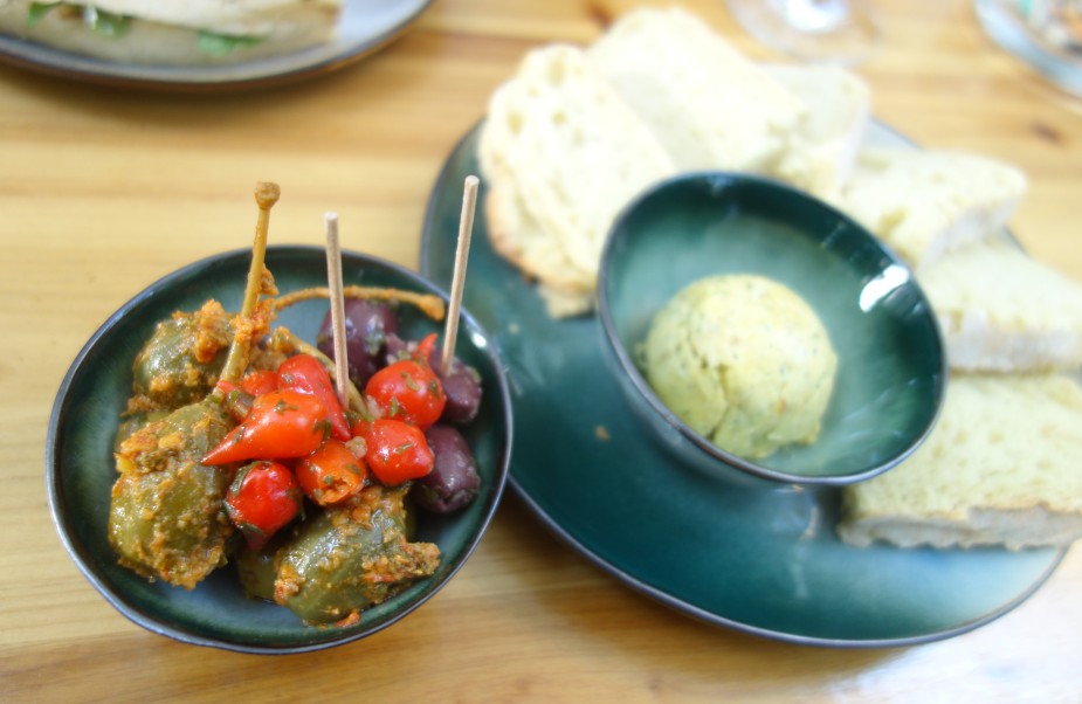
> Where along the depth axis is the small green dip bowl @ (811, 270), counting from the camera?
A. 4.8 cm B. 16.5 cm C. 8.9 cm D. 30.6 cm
D.
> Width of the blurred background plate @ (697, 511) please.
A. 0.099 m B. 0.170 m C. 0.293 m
B.
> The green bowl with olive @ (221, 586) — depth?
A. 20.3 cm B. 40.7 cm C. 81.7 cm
A.
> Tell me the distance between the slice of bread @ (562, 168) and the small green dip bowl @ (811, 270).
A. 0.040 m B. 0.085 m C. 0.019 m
B.
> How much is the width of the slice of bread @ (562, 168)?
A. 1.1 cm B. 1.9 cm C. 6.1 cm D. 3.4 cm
C.
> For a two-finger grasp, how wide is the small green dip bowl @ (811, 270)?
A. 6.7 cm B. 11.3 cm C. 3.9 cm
B.
